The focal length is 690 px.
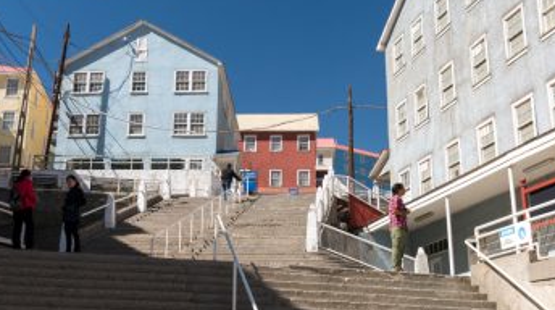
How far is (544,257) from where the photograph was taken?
1075 centimetres

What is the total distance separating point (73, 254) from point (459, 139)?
46.4 ft

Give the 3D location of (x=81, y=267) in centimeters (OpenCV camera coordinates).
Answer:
(-316, 181, 1088)

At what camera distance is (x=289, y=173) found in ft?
179

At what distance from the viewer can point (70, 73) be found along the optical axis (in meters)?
40.3

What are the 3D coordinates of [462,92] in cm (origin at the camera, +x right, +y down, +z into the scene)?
(581, -196, 2222)

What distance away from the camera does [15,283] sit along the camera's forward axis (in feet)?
32.7

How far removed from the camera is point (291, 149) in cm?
5523

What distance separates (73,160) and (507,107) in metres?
25.5

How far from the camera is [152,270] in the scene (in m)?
11.1

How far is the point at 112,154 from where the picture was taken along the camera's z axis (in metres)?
38.1

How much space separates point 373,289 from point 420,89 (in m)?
15.0

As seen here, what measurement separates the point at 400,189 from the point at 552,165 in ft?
19.2

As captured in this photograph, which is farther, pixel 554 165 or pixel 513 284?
pixel 554 165

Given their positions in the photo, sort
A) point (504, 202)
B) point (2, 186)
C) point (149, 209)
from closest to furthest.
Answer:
point (504, 202) → point (149, 209) → point (2, 186)

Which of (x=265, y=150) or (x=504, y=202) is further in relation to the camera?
(x=265, y=150)

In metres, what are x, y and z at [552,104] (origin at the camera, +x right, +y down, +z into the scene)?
(6.89, -1.27, 17.82)

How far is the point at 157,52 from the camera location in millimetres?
40549

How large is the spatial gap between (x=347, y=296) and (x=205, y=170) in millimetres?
25578

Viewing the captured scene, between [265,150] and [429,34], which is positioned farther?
[265,150]

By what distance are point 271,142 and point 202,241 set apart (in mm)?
38304

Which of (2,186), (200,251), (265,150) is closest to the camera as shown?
(200,251)

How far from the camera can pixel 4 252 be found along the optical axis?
11070 mm
